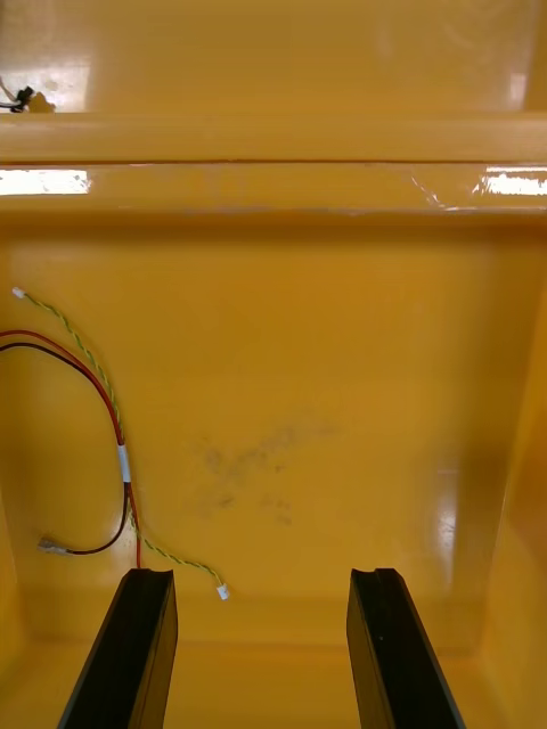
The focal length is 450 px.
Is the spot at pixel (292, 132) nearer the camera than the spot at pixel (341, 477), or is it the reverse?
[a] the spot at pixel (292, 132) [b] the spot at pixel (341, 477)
[a] the spot at pixel (292, 132)
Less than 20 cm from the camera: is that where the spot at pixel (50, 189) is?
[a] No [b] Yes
[b] Yes
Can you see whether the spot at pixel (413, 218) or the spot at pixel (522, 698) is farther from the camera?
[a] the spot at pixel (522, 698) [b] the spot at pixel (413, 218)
[a] the spot at pixel (522, 698)
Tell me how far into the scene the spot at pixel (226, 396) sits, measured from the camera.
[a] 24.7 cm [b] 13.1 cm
[a] 24.7 cm
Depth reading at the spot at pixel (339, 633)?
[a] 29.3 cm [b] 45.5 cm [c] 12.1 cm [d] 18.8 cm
[a] 29.3 cm
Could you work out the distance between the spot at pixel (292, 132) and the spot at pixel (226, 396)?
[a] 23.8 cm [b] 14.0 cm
[b] 14.0 cm
